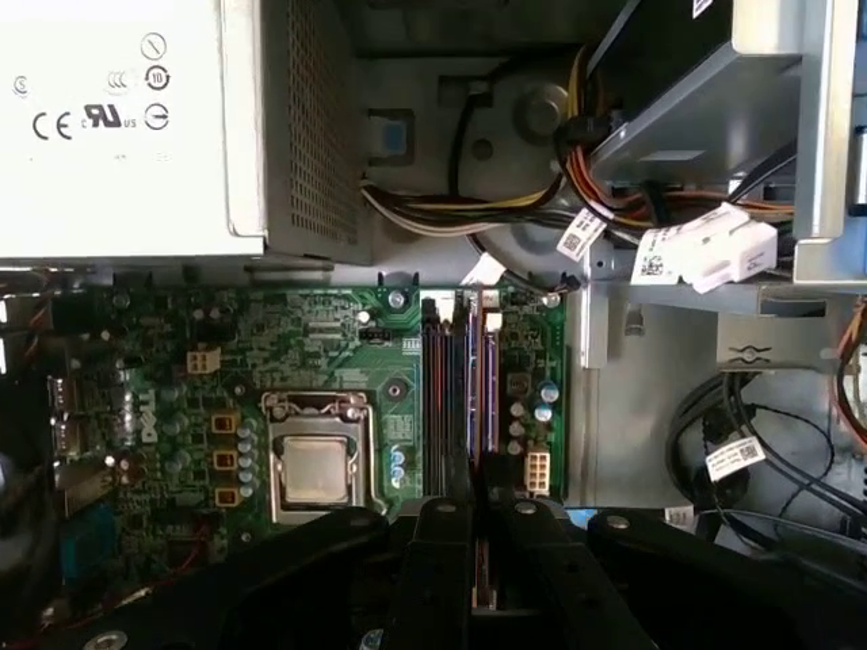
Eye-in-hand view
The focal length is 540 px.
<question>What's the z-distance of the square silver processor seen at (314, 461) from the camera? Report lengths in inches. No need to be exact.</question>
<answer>10</answer>
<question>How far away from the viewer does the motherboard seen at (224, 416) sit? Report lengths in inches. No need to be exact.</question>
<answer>10</answer>
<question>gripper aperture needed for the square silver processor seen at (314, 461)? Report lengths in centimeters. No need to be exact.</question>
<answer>3</answer>
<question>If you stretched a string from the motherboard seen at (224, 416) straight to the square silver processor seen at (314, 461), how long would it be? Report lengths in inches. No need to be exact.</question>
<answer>2</answer>
